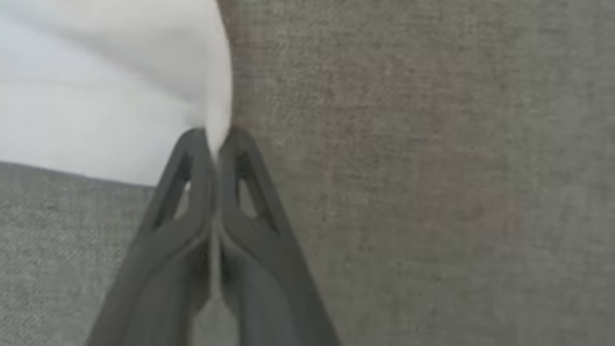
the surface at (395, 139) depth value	10.8 cm.
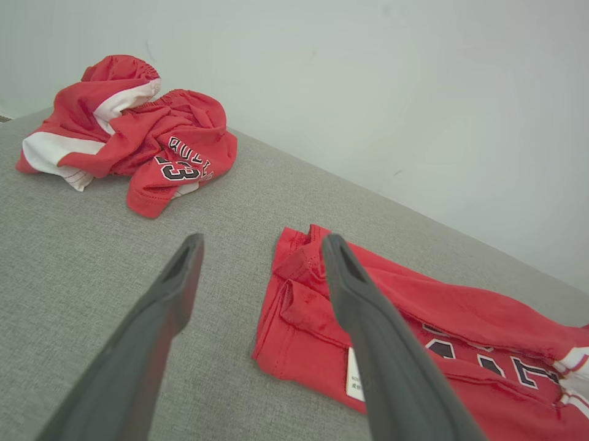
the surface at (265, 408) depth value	17.5 cm.
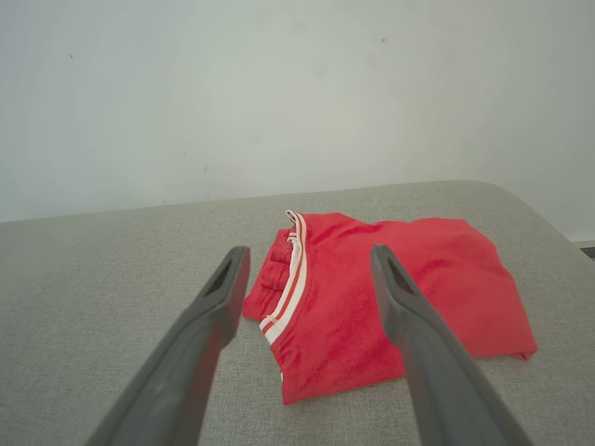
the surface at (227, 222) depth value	41.8 cm.
